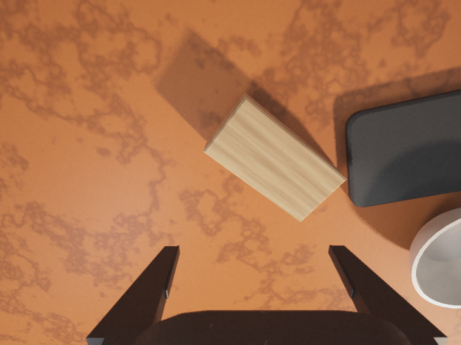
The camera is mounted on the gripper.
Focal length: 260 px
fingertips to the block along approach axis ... 57 millimetres
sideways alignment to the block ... 16 millimetres to the right
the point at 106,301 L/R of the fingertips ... left
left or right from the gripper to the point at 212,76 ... left
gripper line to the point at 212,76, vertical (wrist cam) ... 75 millimetres up
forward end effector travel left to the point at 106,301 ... 83 millimetres
